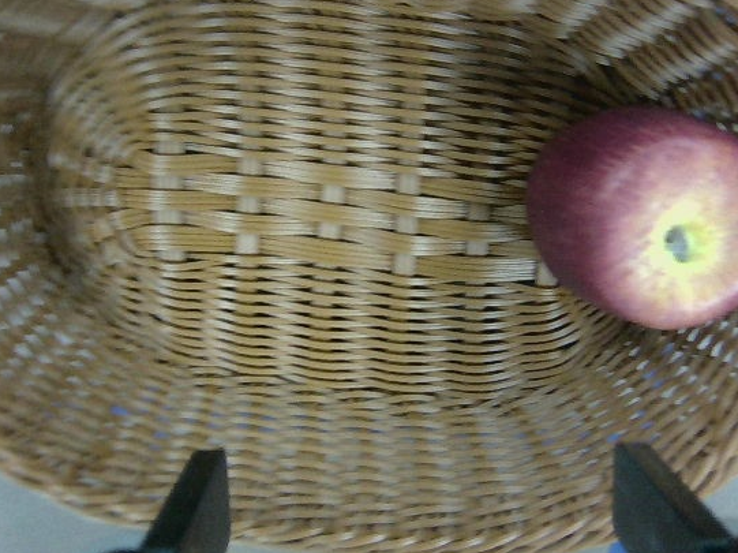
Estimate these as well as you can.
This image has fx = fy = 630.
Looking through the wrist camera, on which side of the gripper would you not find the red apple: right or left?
left
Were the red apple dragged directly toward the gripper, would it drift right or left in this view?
left
